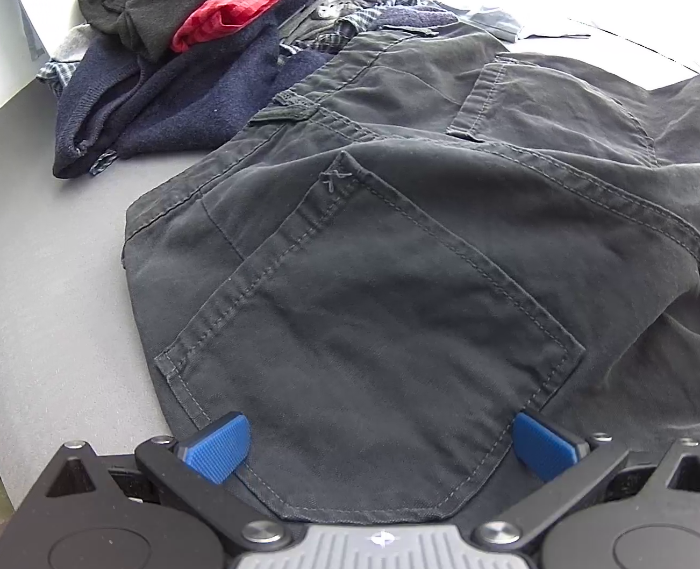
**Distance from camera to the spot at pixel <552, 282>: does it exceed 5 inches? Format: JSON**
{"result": true}

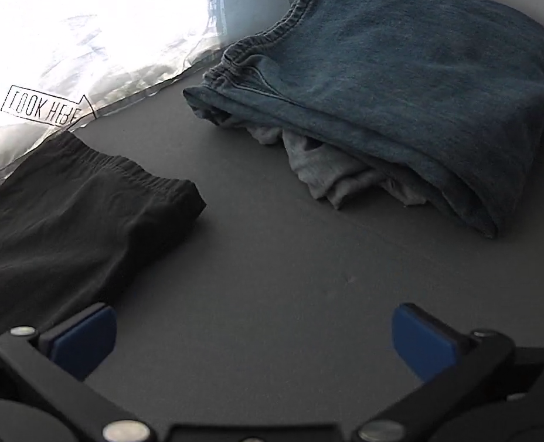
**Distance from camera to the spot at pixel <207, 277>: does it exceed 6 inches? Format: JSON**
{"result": true}

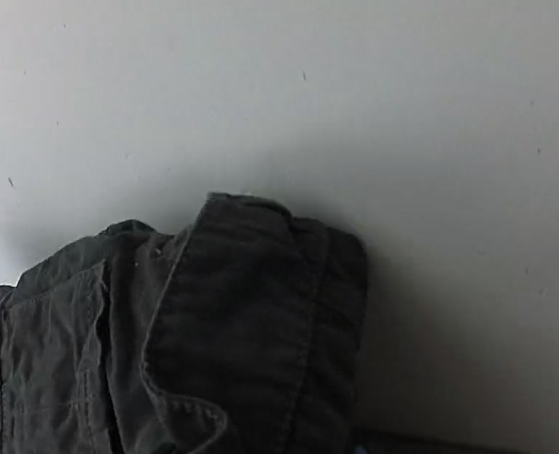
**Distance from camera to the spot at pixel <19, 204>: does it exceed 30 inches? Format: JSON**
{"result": false}

